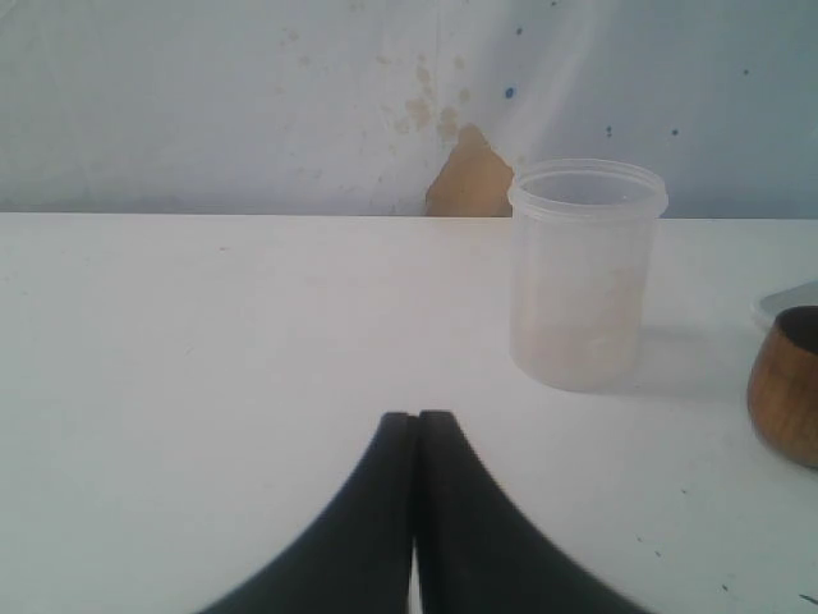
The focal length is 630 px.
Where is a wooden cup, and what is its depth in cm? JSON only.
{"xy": [782, 390], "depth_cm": 36.6}
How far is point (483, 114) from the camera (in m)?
0.72
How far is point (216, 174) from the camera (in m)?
0.78
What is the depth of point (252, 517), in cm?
35.4
